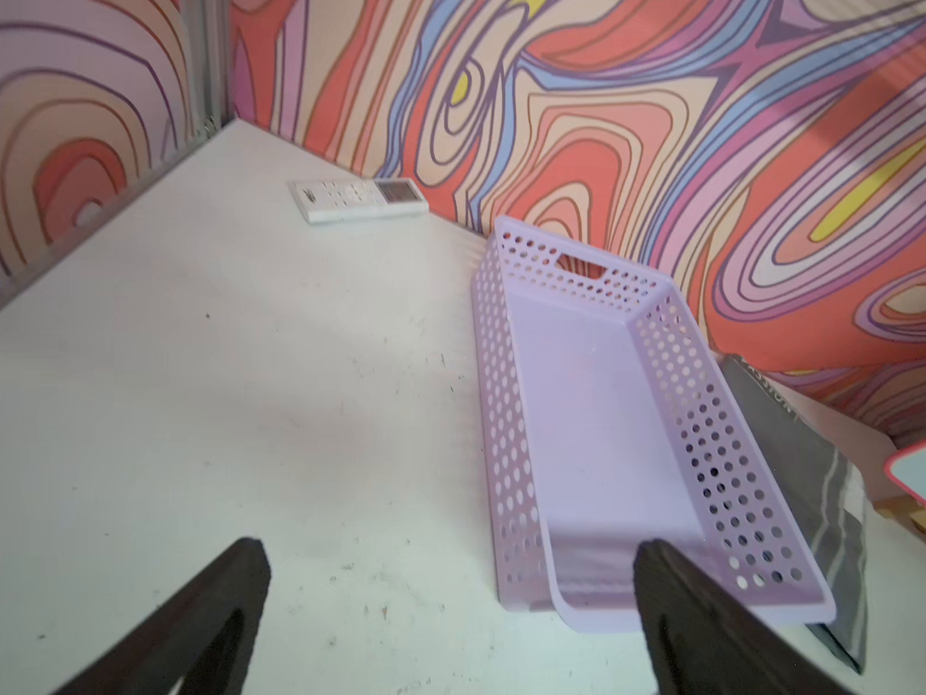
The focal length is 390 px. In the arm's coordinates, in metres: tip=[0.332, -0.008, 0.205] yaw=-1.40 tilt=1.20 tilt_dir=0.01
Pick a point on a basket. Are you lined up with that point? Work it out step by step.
Basket: at (623, 454)
Where the gripper would land if it went straight down: (326, 638)
Offset right in the picture ≈ 0.271 m
Offset up in the picture ≈ 0.153 m
Picture right, in the arm's axes = (cos(yaw), sin(yaw)) = (cos(-1.40), sin(-1.40)) = (0.170, -0.985)
Picture up, in the arm's axes = (-sin(yaw), cos(yaw)) = (0.985, 0.170)
Move = offset right × picture right + offset up × picture up = 0.271 × (0.170, -0.985) + 0.153 × (0.985, 0.170) = (0.197, -0.241) m
New position = tip + move = (0.332, -0.008) + (0.197, -0.241) = (0.529, -0.249) m
Length of the move = √(0.197² + (-0.241)²) = 0.311 m
Lined up (within 0.02 m)? 0.311 ≥ 0.02, so no
